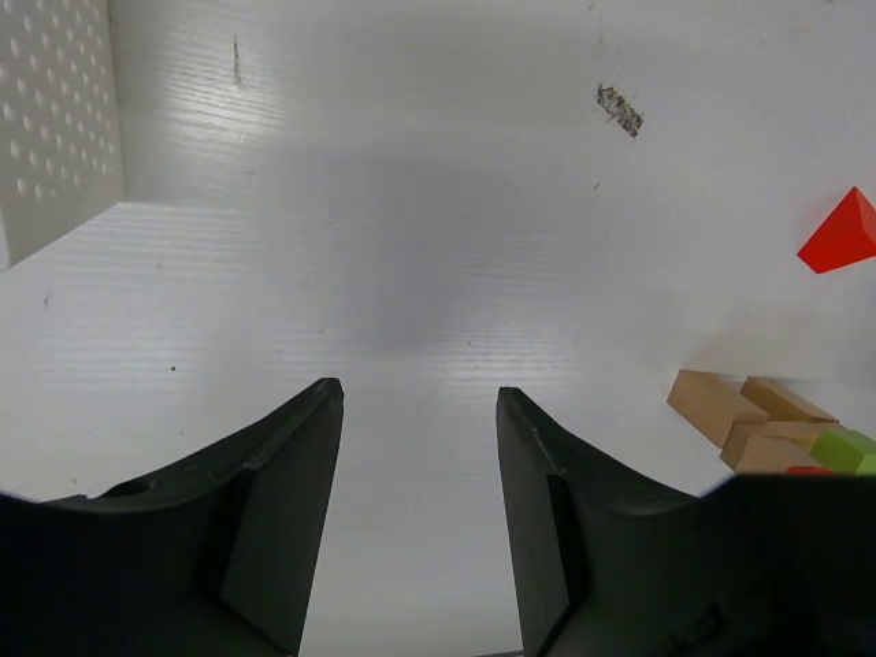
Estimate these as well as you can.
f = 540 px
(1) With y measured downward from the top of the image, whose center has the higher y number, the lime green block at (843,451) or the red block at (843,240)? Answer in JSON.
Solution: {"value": "the lime green block"}
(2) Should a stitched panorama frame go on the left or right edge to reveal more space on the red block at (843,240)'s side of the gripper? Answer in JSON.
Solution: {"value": "right"}
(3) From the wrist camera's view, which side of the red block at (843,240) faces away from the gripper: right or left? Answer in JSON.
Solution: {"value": "right"}
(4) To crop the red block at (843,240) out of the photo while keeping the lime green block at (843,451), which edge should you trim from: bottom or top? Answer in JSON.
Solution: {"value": "top"}
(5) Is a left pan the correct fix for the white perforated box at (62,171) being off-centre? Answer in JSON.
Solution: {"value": "yes"}
